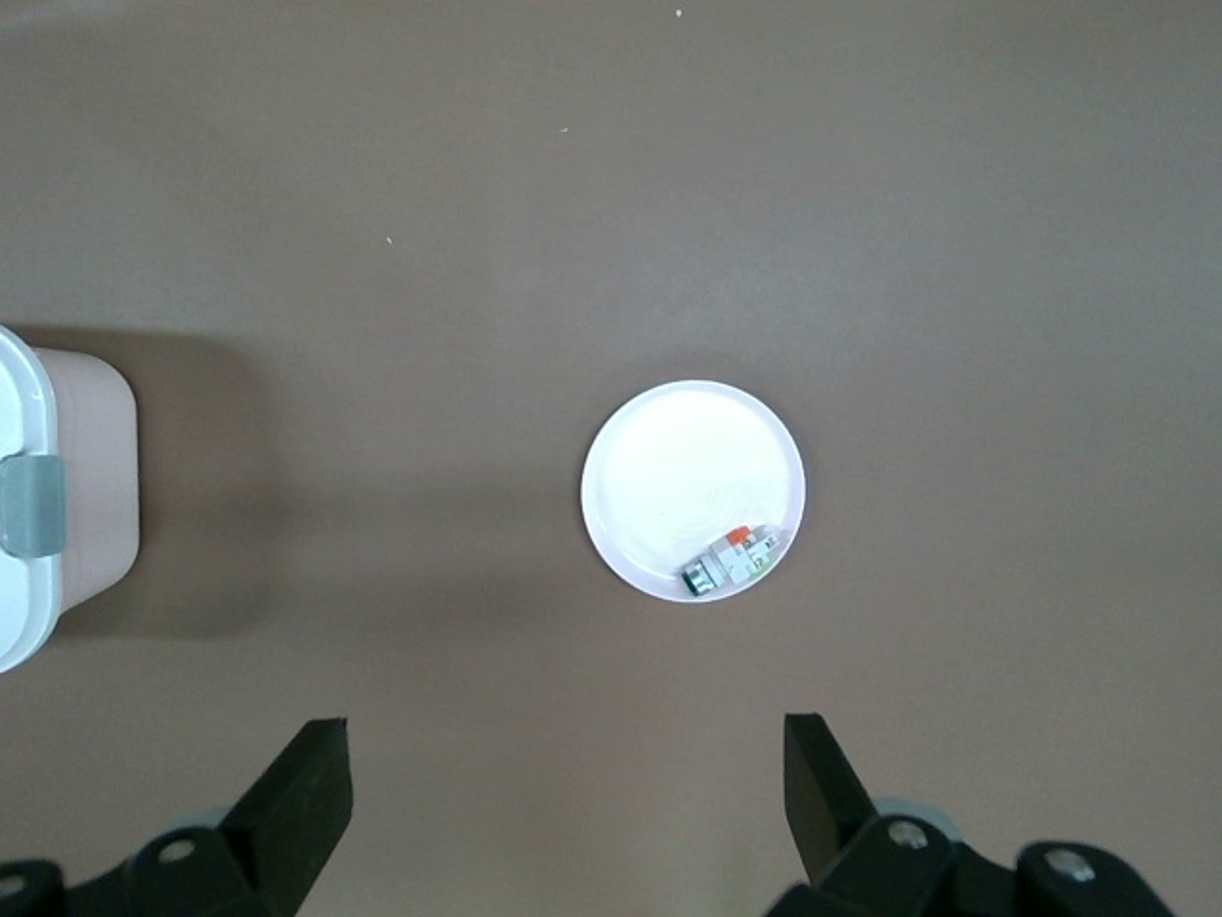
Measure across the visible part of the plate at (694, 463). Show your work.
Actual size ~ 18.5 cm
Edge pixels: (581, 491), (804, 491)
Size in the image = 804 - 581 = 223 px
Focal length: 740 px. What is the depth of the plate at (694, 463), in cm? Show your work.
Depth = focal length * actual size / size in the image = 740 * 18.5 / 223 = 61.4 cm
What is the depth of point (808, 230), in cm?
60.4
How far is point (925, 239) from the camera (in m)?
0.606
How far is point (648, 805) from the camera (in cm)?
65.5
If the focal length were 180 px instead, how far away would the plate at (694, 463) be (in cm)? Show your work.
Depth = focal length * actual size / size in the image = 180 * 18.5 / 223 = 14.9 cm
